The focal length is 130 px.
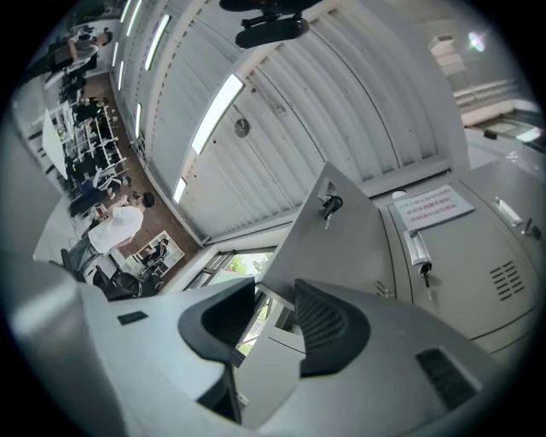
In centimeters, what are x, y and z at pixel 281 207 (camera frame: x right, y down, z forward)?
(12.8, -11.0, 203.0)

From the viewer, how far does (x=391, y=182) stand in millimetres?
955

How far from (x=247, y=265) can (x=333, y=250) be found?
2.349 meters

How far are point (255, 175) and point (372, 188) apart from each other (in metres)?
1.531

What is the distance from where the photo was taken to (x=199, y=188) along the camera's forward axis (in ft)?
9.180

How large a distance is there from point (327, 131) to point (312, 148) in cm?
25.2

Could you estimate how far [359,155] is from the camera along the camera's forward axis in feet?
3.742

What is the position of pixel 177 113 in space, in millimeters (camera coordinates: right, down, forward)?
(-1946, -2044, 1830)

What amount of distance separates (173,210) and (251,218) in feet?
10.557

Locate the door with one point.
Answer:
[341,230]

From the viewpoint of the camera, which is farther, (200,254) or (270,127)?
(200,254)

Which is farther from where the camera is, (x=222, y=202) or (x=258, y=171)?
(x=222, y=202)

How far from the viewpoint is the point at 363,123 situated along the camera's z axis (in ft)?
3.104

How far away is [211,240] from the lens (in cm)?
396.0

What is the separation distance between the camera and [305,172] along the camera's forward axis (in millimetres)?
1533

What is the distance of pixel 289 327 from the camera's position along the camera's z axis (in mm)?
277

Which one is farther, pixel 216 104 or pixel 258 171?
pixel 258 171

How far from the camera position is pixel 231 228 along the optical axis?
3.127 m
